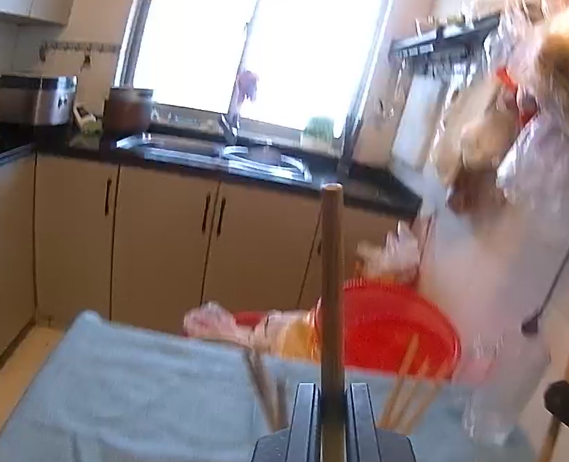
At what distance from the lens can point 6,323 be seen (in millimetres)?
1380

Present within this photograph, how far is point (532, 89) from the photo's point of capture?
2.008 ft

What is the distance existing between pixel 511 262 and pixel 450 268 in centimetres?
29.9

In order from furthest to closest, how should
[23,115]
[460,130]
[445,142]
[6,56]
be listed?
[6,56]
[23,115]
[445,142]
[460,130]

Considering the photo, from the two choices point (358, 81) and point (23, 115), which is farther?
point (358, 81)

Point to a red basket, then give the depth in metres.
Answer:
[394,330], 1.049 metres

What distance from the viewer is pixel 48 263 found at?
1571 mm

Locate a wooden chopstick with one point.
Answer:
(330, 294)

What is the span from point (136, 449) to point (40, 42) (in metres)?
2.103

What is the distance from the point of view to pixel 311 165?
1.862m

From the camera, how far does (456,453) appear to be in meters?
0.498

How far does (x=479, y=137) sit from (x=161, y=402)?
2.932ft

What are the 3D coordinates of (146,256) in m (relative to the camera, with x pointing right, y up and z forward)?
(-0.515, -0.085, 1.570)

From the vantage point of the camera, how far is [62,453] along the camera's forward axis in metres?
0.373

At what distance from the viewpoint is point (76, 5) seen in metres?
1.743

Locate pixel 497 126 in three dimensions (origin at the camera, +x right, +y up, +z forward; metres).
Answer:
(0.496, 0.261, 0.930)

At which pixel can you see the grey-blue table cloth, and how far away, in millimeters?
(139, 420), 453 millimeters

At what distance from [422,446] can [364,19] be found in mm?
1918

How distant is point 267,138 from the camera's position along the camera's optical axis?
79.03 inches

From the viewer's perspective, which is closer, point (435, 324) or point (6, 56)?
point (435, 324)
